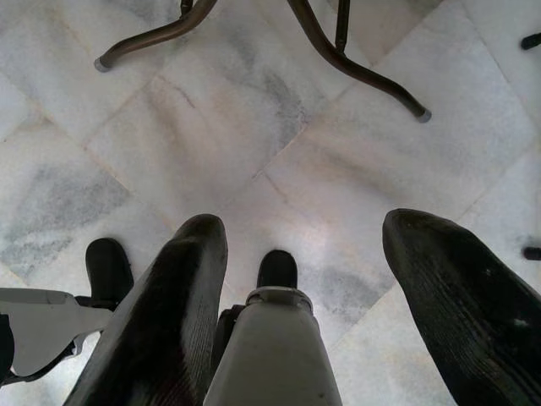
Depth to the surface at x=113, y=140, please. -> 64.6 centimeters
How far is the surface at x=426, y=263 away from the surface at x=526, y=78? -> 81.6 centimeters
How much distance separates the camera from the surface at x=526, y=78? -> 68.3 centimeters
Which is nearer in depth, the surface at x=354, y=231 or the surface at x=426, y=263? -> the surface at x=426, y=263
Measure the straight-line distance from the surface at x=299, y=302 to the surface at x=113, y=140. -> 51.7 centimeters
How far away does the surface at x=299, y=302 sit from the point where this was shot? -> 30.1 centimeters
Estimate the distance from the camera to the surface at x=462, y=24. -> 68.7 centimeters
